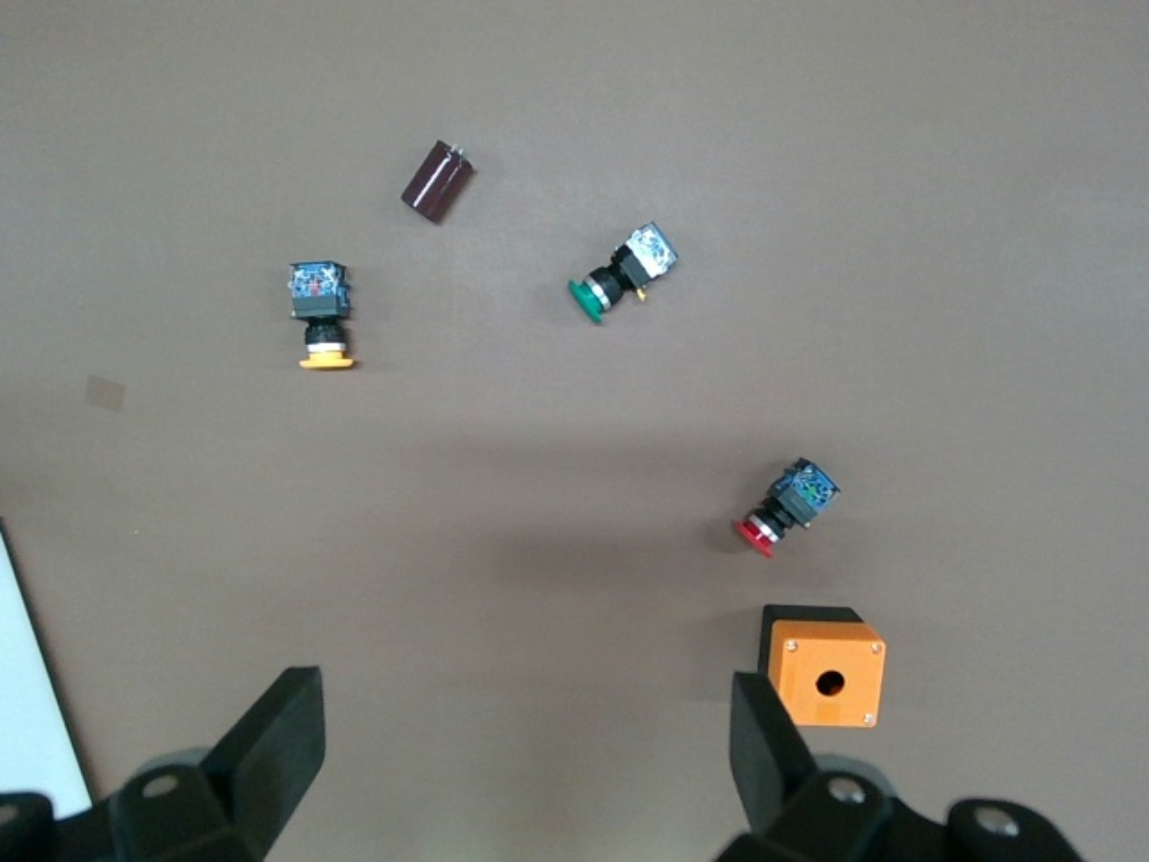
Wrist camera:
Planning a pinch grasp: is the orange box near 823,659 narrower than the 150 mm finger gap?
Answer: yes
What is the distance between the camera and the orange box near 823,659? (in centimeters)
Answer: 52.6 cm
